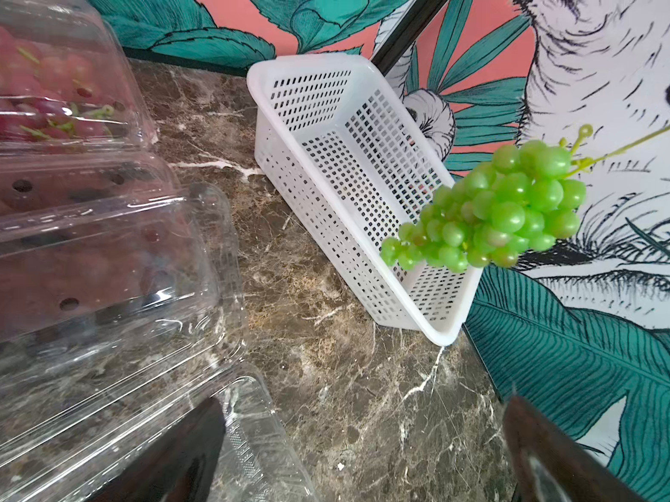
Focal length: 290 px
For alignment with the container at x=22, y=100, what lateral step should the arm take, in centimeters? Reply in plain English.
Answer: Centering the tool tip on the container at x=22, y=100 calls for a sideways translation of 23.2 cm left.
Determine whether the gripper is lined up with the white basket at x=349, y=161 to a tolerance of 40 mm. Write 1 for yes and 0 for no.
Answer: 1
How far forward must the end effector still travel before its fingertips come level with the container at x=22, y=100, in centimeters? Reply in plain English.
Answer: For the fingertips to be even with the container at x=22, y=100, the arm must advance 15.5 cm.
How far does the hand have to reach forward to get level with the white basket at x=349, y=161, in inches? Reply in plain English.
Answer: Along where the gripper points, the separation between its tips and the white basket at x=349, y=161 is 16.9 in.
